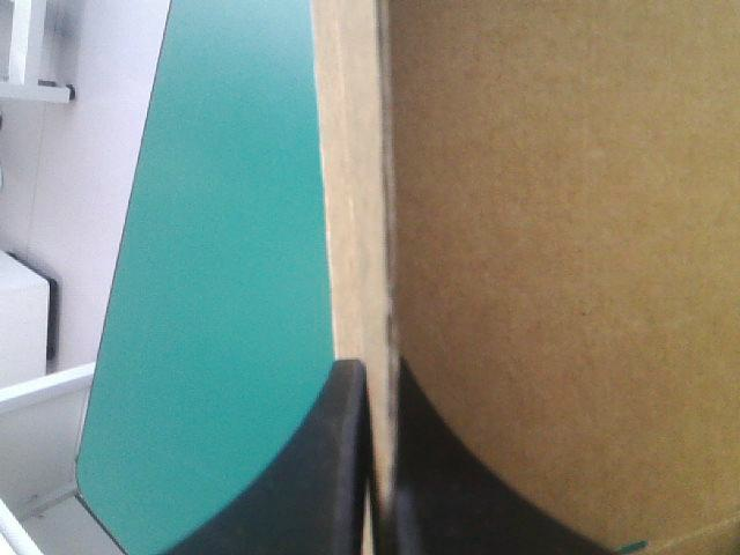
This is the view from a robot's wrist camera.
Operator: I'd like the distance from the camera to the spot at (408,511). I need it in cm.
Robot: 6.7 cm
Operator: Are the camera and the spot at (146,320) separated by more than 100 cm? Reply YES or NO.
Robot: NO
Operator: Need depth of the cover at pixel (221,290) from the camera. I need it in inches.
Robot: 17.4 in
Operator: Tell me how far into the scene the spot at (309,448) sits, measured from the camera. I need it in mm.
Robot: 83 mm
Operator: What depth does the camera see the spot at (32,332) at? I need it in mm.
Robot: 2420 mm
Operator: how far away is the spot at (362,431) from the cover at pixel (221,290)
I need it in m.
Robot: 0.366 m
